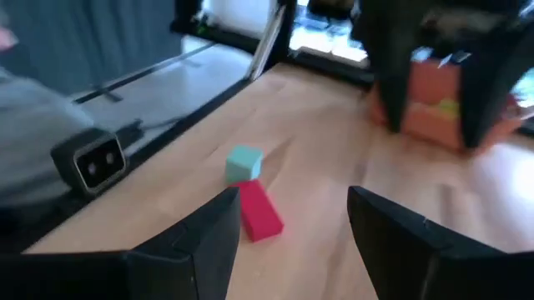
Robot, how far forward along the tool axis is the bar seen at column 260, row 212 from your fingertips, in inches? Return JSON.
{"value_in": 5}
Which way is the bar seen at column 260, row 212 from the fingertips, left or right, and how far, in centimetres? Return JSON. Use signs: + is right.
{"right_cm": -2}
